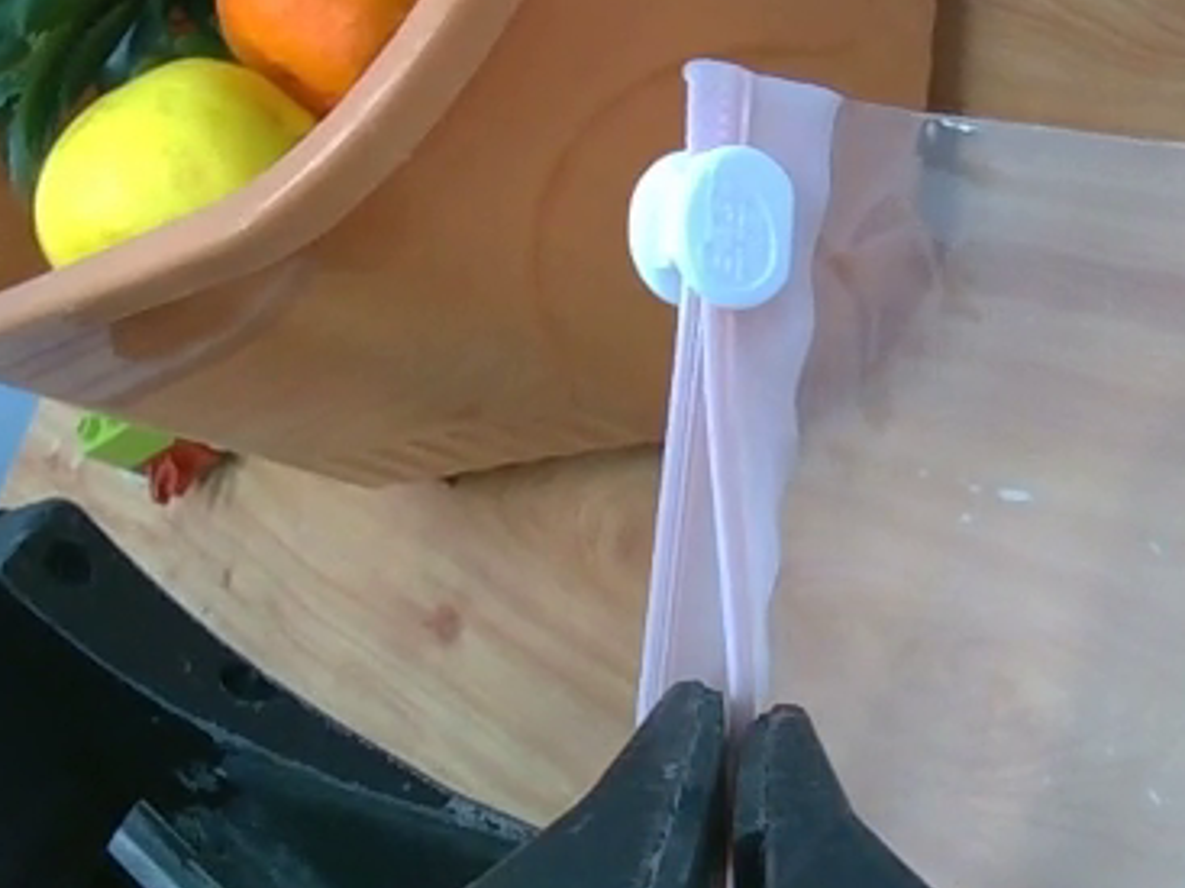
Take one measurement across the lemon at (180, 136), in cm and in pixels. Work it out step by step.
Real size ≈ 6.8 cm
Endpoints: (34, 210), (279, 87)
Size in the image = √((279 - 34)² + (210 - 87)²) = 274 px
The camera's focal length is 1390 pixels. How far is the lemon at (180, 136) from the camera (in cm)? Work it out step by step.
Depth = focal length × real size / size in the image = 1390 × 6.8 / 274 = 34.5 cm
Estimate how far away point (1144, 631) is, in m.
0.302
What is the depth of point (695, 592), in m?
0.141
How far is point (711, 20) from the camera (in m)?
0.263
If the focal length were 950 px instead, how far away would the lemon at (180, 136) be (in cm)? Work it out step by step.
Depth = focal length × real size / size in the image = 950 × 6.8 / 274 = 23.6 cm
